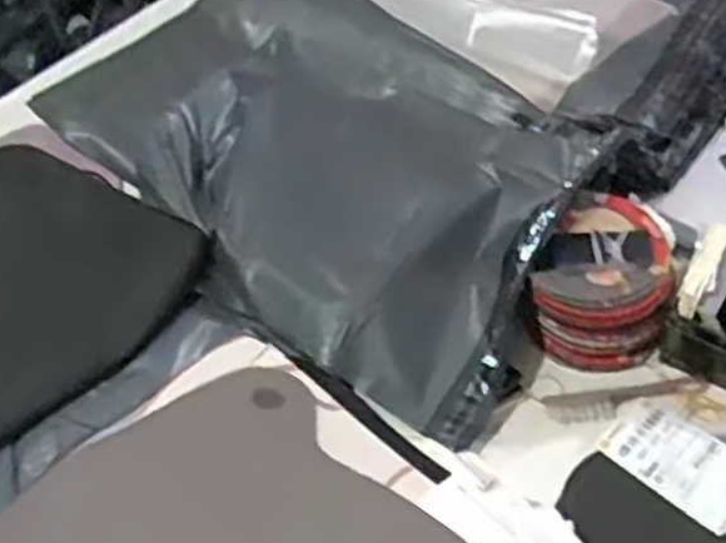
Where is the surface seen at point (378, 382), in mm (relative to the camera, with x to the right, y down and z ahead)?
(15, 107, 871)

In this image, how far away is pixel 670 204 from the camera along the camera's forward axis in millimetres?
1007

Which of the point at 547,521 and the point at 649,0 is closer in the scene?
the point at 547,521

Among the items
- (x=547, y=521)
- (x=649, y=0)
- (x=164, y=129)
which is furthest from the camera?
(x=649, y=0)

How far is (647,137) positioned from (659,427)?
0.355 meters

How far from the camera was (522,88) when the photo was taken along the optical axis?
3.610 ft

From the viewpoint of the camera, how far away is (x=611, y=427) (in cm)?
82.7

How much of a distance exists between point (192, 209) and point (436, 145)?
28.3 centimetres

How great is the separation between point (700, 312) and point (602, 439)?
144mm

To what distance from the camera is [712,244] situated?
82.0cm

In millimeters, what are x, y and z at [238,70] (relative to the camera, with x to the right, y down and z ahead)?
(-163, -263, 1182)

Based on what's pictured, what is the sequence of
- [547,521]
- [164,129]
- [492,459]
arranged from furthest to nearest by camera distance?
[164,129] → [492,459] → [547,521]

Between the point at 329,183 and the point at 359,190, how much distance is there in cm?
3.7

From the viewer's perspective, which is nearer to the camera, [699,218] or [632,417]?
[632,417]

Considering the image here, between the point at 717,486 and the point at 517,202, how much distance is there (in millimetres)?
328

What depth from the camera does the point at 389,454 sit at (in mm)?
788

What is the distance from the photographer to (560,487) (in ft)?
2.578

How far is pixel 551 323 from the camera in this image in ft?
2.819

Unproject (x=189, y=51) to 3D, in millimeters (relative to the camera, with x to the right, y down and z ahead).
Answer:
(-227, -288, 1182)

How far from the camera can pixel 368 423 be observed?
0.823m

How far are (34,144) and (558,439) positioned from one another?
2.518 ft

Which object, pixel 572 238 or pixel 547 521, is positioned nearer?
pixel 547 521

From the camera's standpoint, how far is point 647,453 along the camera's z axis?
79.8 cm
